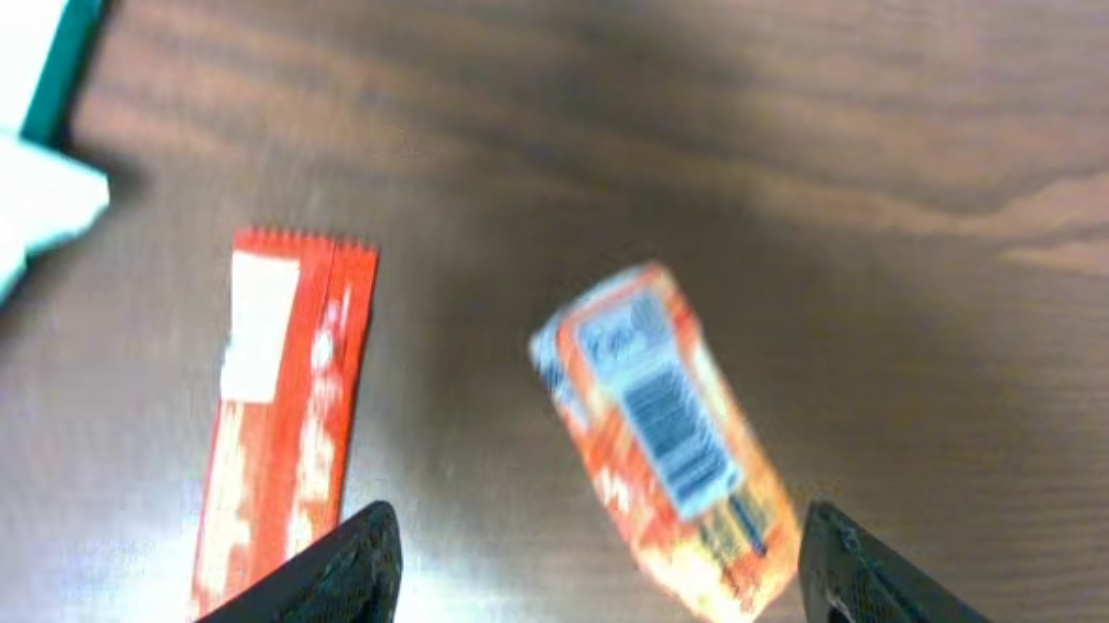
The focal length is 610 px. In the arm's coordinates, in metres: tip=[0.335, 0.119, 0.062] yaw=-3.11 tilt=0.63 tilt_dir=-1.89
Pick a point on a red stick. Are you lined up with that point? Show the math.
Red stick: at (284, 441)
Going straight down, the gripper lands at: (528, 504)
Offset right in the image ≈ -0.061 m
Offset up in the image ≈ 0.017 m
Image right, in the arm's axes = (cos(yaw), sin(yaw)) = (cos(-3.11), sin(-3.11)) = (-1.000, -0.032)
Image up, in the arm's axes = (-sin(yaw), cos(yaw)) = (0.032, -1.000)
Move = offset right × image right + offset up × image up = -0.061 × (-1.000, -0.032) + 0.017 × (0.032, -1.000) = (0.062, -0.015) m
Target = tip + move = (0.335, 0.119) + (0.062, -0.015) = (0.397, 0.104) m
Distance to move = √(0.062² + (-0.015)²) = 0.064 m
Lined up (within 0.02 m)? 0.064 ≥ 0.02, so no
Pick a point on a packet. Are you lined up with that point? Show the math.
Packet: at (674, 447)
Going straight down, the gripper lands at: (528, 504)
Offset right in the image ≈ 0.023 m
Offset up in the image ≈ 0.017 m
Image right, in the arm's axes = (cos(yaw), sin(yaw)) = (cos(-3.11), sin(-3.11)) = (-1.000, -0.032)
Image up, in the arm's axes = (-sin(yaw), cos(yaw)) = (0.032, -1.000)
Move = offset right × image right + offset up × image up = 0.023 × (-1.000, -0.032) + 0.017 × (0.032, -1.000) = (-0.022, -0.018) m
Target = tip + move = (0.335, 0.119) + (-0.022, -0.018) = (0.313, 0.101) m
Distance to move = √((-0.022)² + (-0.018)²) = 0.028 m
Lined up (within 0.02 m)? 0.028 ≥ 0.02, so no
